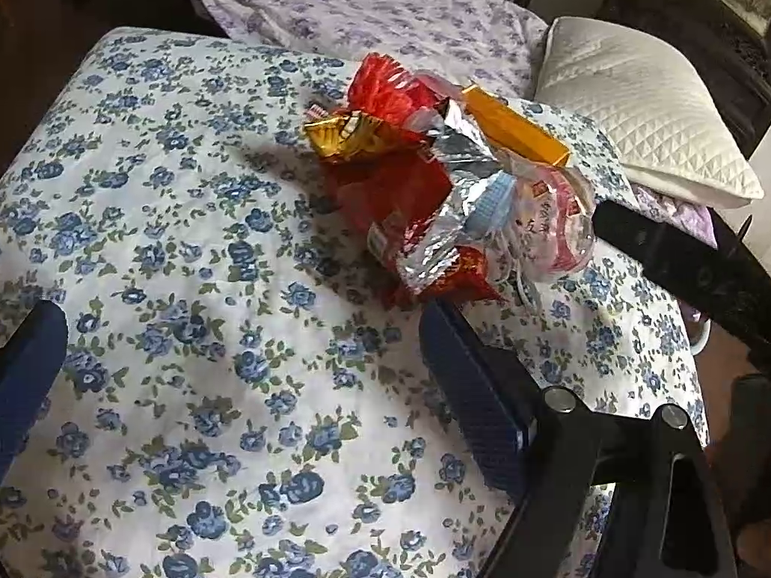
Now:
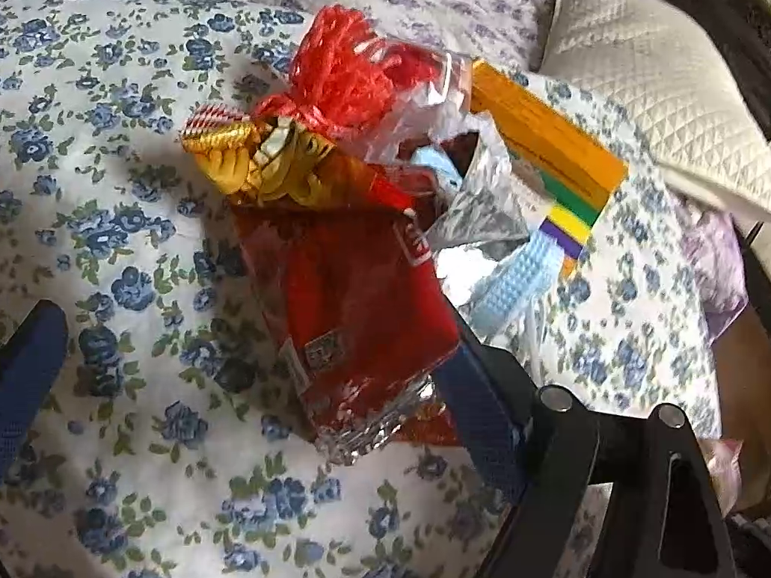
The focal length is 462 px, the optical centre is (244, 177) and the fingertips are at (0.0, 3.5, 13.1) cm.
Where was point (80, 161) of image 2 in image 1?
[210, 150]
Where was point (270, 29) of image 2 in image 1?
[322, 70]
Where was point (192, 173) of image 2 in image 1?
[286, 156]
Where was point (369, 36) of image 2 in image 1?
[399, 70]
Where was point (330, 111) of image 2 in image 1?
[372, 115]
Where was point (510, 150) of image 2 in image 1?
[490, 144]
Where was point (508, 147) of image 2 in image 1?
[489, 143]
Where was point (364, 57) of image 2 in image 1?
[394, 84]
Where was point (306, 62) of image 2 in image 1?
[360, 87]
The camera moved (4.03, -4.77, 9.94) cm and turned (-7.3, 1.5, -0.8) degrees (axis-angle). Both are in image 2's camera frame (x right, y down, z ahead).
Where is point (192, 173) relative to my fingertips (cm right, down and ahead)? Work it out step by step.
In image 1: (286, 156)
Lens distortion: small
With the camera's turn undone = (286, 156) rotated by (7.3, -1.5, 0.8) degrees = (275, 97)
Shift in x = 275 − 192 = 83 px
Pixels from centre = 275 − 244 = 31 px
Depth = (focal length × move right − pixels from centre × move ahead) / shift = (462 × 4.03 − 31 × 9.94) / 83 = (1861.86 − 308.14) / 83 = 1553.72 / 83 = 18.7 cm
Right of the camera = (x − centre x) × depth / focal length = (192 − 244) × 18.7 / 462 = -2.1 cm
Down from the camera = (y − centre y) × depth / focal length = (173 − 177) × 18.7 / 462 = -0.2 cm
From the fingertips = (right, down, depth) − fingertips = (-2.1, -0.2, 18.7) − (0.0, 3.5, 13.1) = (-2.1, -3.7, 5.6) cm
Is that point where the fingertips would close? no
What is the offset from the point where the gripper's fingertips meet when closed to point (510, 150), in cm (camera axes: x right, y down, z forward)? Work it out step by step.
In image 1: (490, 144)
Lens distortion: significant, but it mostly cancels in the depth
With the camera's turn undone = (490, 144) rotated by (7.3, -1.5, 0.8) degrees = (479, 88)
Shift in y = 88 − 150 = -62 px
Pixels from centre = 88 − 177 = -89 px
Depth = (focal length × move down − pixels from centre × move ahead) / shift = (462 × (-4.77) − (-89) × 9.94) / (-62) = (-2203.74 − (-884.66)) / (-62) = -1319.08 / (-62) = 21.3 cm
Right of the camera ≈ 14.0 cm
Down from the camera ≈ -1.4 cm
From the fingertips = (right, down, depth) − fingertips = (14.0, -1.4, 21.3) − (0.0, 3.5, 13.1) = (14.0, -4.9, 8.2) cm
Is that point where the fingertips would close? no
